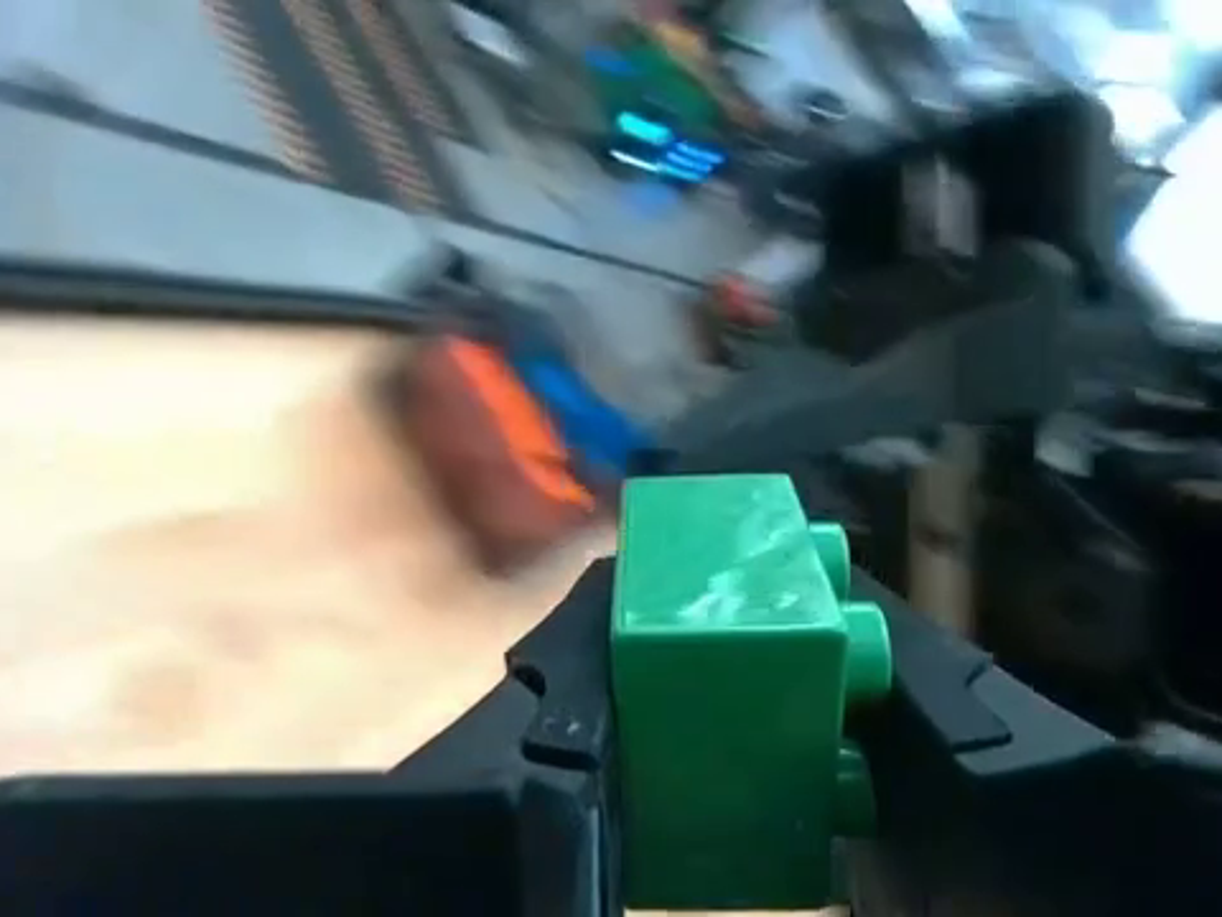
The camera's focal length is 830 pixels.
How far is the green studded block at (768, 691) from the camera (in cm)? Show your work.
Physical span ≈ 2.3 cm
Edges: (614, 691), (884, 691)
Span in the image = 884 − 614 = 270 px
Depth = focal length × physical span ÷ span in the image = 830 × 2.3 ÷ 270 = 7.1 cm
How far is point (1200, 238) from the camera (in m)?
3.559
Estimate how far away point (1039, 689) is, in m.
0.162
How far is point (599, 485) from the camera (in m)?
0.665
